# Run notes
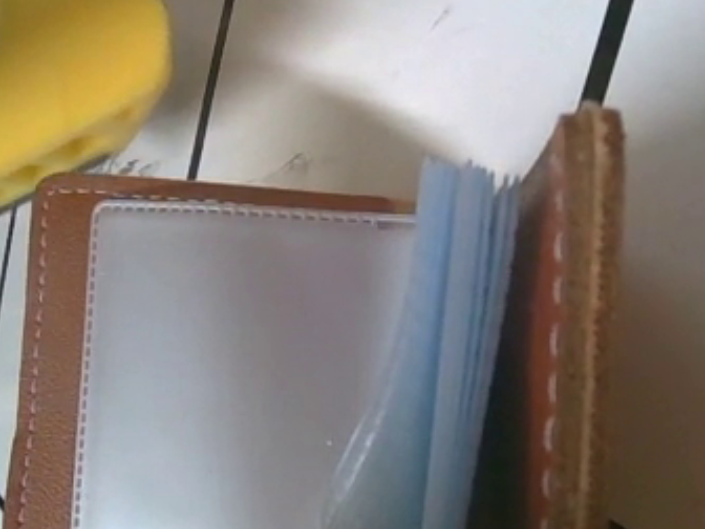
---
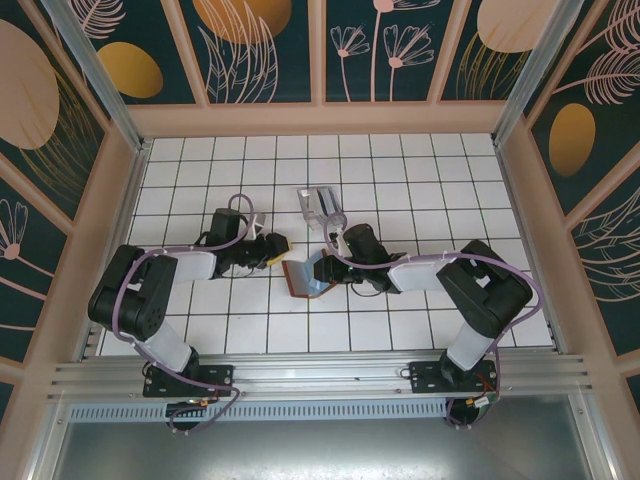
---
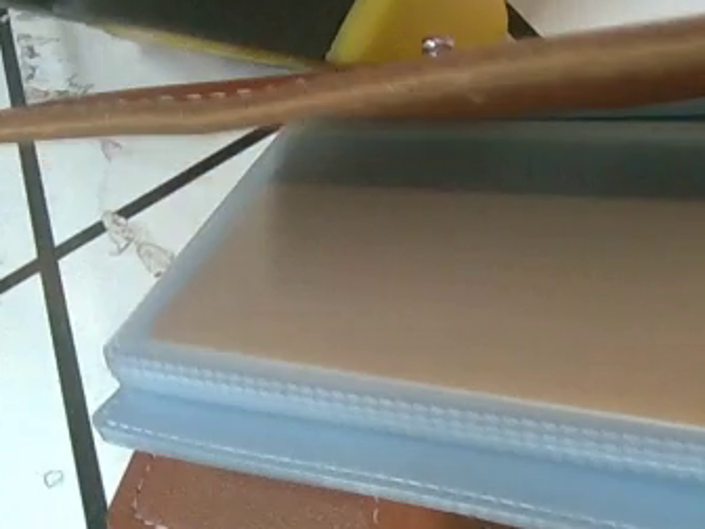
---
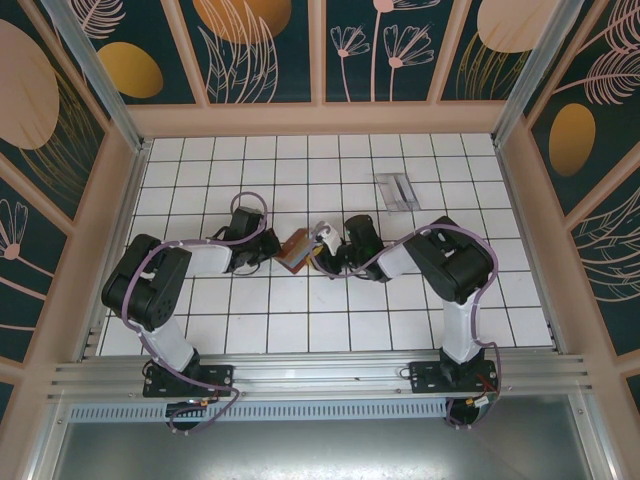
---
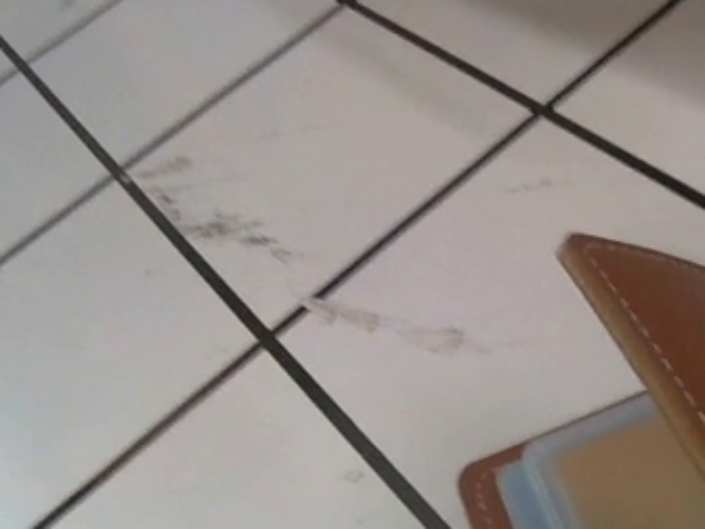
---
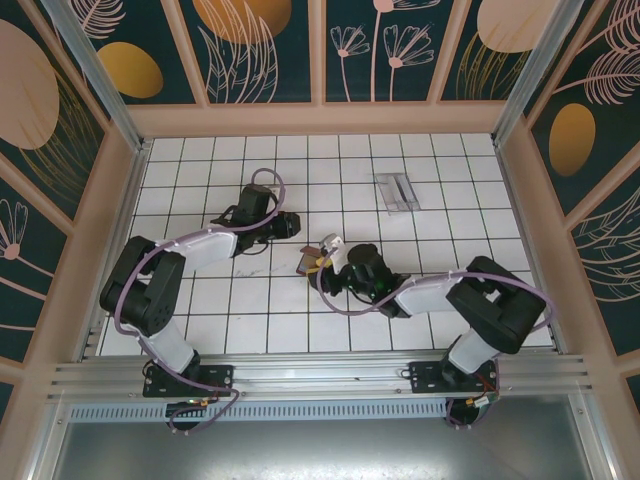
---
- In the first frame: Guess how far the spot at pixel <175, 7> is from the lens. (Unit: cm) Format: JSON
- {"estimate_cm": 20.5}
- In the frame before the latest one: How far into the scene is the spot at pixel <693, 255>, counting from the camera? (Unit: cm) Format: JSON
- {"estimate_cm": 18.9}
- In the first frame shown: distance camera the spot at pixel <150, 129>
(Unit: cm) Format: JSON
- {"estimate_cm": 21.0}
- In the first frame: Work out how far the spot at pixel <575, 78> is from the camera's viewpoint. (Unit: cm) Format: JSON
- {"estimate_cm": 11.9}
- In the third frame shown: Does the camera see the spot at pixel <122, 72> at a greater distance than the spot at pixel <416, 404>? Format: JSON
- {"estimate": true}
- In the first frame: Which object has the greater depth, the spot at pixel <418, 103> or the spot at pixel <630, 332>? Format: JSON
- {"estimate": "spot at pixel <418, 103>"}
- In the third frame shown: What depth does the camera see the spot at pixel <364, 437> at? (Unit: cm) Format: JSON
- {"estimate_cm": 9.2}
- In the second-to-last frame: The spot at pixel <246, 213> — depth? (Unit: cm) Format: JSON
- {"estimate_cm": 25.0}
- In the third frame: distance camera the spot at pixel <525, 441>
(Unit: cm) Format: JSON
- {"estimate_cm": 8.1}
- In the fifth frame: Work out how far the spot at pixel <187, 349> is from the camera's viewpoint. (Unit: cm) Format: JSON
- {"estimate_cm": 22.5}
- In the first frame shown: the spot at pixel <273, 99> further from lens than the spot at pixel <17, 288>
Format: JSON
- {"estimate": false}
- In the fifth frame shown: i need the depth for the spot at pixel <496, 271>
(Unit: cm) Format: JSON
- {"estimate_cm": 20.5}
